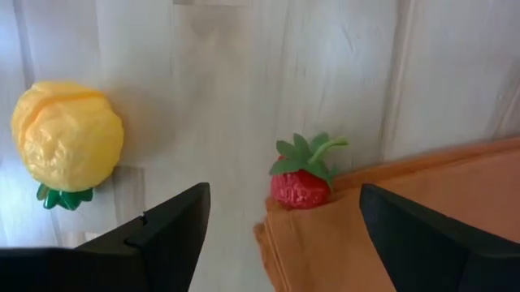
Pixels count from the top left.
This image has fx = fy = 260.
How much lateral travel brings the tool tip in line with the small red strawberry @ x=301, y=186? No need to be exact. Spell it out. Answer: nine millimetres to the right
Operator question: is the yellow fruit @ x=69, y=138 to the gripper's left in this view? Answer: yes
In the direction the gripper is pointing, how far off is the small red strawberry @ x=301, y=186? No need to be exact. Spell it out. Answer: twenty millimetres
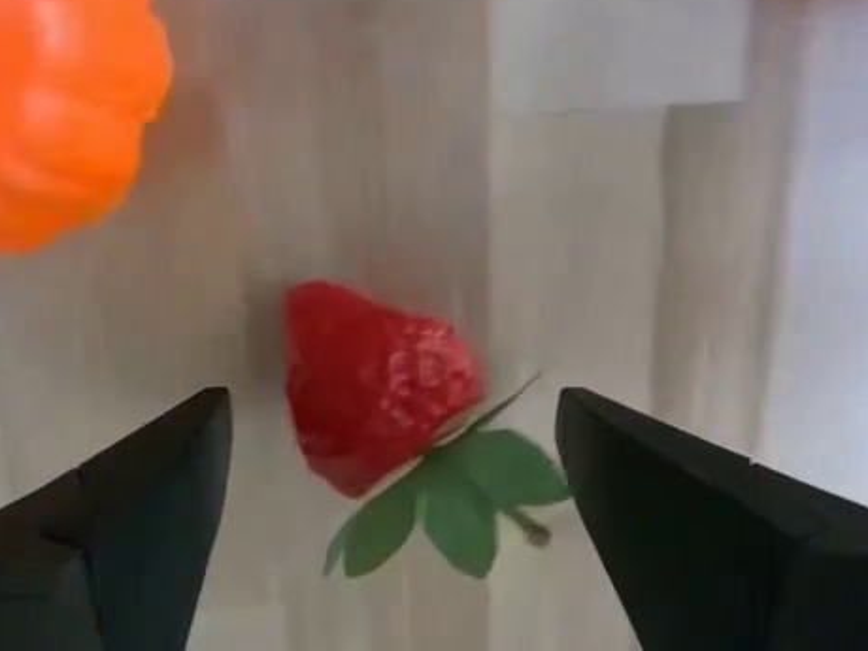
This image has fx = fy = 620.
How much lateral travel brings the tool tip in line with the loose strawberry @ x=376, y=387? No need to be exact. Spell it out. Answer: eight millimetres to the left
